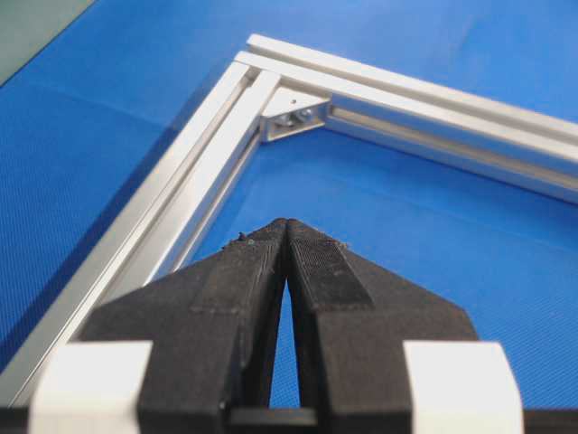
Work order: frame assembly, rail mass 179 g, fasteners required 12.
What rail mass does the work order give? The work order gives a rail mass of 179 g.
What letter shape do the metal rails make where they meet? An L shape
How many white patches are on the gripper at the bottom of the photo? Two white patches
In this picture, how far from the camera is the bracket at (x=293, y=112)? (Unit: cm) About 29.7 cm
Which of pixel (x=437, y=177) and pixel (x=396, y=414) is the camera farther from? Pixel (x=437, y=177)
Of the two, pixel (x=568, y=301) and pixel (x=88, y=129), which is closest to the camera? Pixel (x=568, y=301)
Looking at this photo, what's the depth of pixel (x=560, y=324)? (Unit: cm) About 25.2 cm
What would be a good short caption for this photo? A dark gripper points toward silver metal rails joined at a corner on a blue surface.
